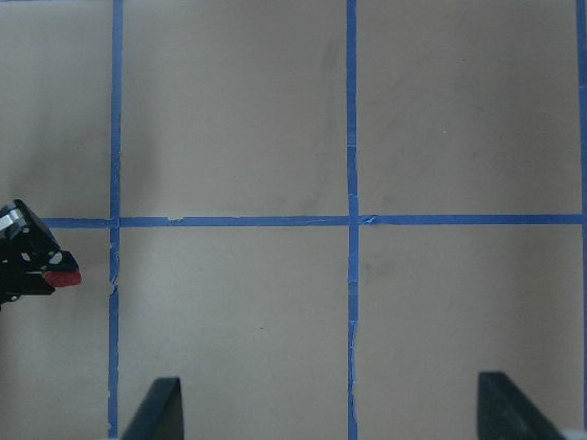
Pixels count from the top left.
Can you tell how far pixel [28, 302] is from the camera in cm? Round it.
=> 50
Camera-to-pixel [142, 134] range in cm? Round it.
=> 50
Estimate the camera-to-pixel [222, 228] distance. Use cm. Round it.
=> 50
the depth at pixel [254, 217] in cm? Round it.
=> 50
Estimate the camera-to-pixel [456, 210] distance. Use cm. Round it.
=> 50
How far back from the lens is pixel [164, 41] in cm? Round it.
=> 50
